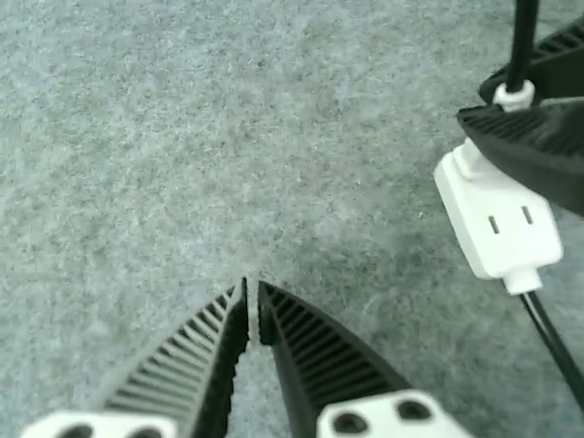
Input: Camera distance of the point at (109,203)?
Output: 18.3cm.
Input: Is it the point at (270,106) or the point at (542,366) that's farther from the camera?
Output: The point at (270,106).
Input: What depth would a depth sensor at the camera report for the point at (75,286)?
Output: 17.2cm.
Input: How far does the point at (215,125) lie from the point of view of this shot?
Output: 18.9cm.
Input: Can you estimate how far the point at (191,254) is from the point at (270,106)?
Output: 7.5cm.
Input: Estimate the distance between the camera and the point at (191,254).
Output: 16.9cm.
